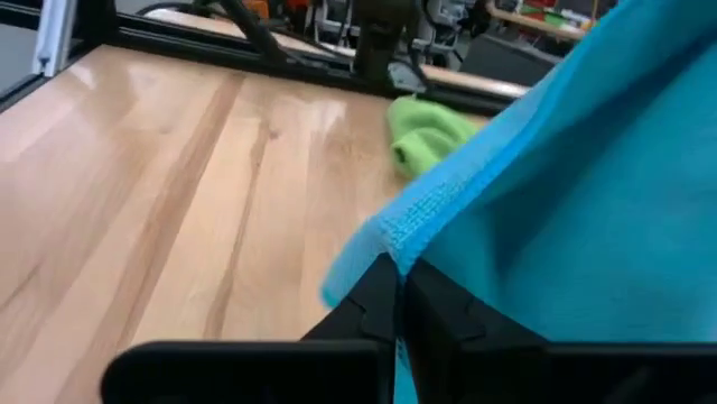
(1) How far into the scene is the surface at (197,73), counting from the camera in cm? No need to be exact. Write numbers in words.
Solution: forty-six centimetres
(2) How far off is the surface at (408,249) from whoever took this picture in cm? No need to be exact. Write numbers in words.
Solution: nine centimetres
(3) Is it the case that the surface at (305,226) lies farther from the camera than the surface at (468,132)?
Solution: no
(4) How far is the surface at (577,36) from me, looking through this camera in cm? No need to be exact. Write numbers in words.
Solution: one hundred ninety-nine centimetres
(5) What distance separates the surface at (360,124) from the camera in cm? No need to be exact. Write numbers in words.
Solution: forty-six centimetres
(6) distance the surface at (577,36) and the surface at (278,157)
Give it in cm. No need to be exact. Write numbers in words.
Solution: two hundred twenty-five centimetres
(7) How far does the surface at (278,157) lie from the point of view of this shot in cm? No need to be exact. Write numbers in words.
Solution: thirty-seven centimetres
